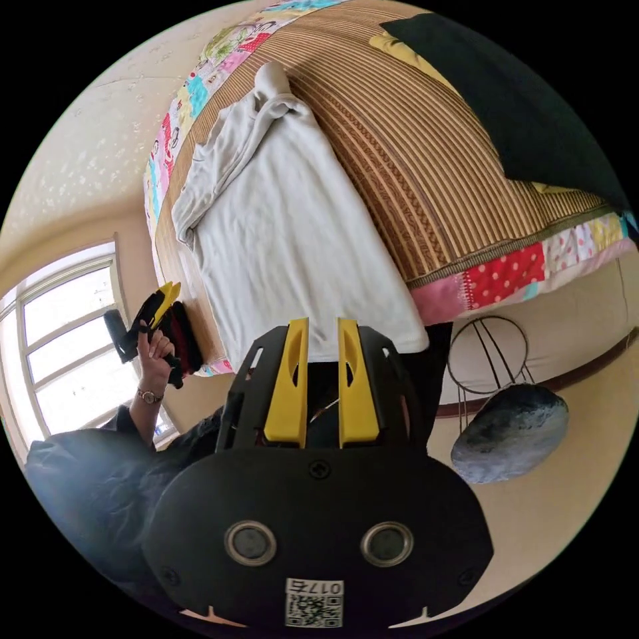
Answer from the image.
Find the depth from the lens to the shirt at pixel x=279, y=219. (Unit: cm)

30.8cm

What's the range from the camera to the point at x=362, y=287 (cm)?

25.8cm

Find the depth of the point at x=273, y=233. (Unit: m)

0.326m

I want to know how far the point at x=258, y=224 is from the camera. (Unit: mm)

339mm

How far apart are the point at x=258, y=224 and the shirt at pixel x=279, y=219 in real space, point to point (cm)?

6.1cm

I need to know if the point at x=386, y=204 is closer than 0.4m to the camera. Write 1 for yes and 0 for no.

1

